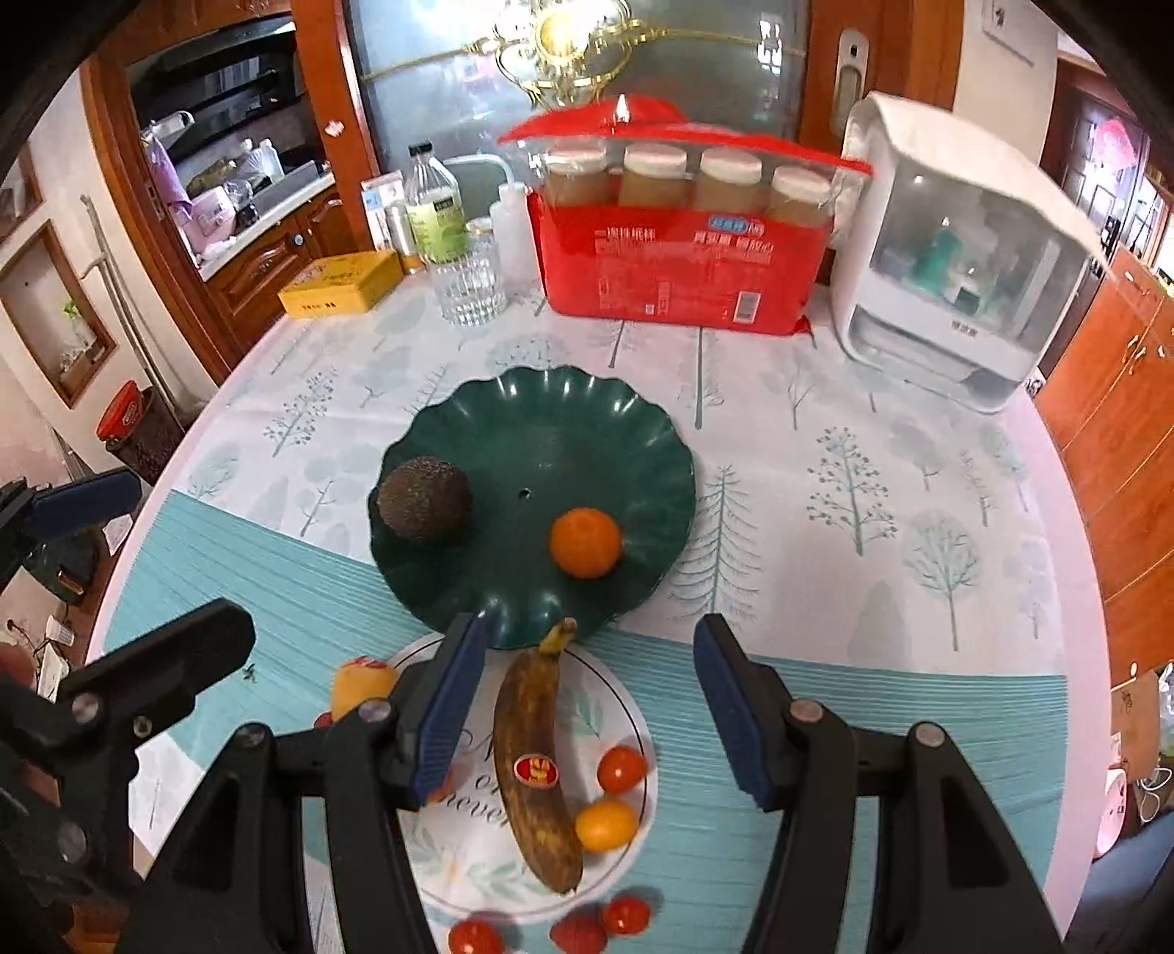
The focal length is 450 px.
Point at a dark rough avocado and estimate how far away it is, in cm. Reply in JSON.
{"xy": [424, 500], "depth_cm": 27.3}
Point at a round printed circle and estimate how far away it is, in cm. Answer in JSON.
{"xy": [469, 859], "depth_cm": 20.2}
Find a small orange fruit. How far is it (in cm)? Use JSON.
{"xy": [604, 823], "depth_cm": 19.4}
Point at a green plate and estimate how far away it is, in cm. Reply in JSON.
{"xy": [587, 410], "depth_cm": 36.5}
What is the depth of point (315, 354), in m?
0.471
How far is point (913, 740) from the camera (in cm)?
6.0
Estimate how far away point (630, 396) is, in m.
0.356
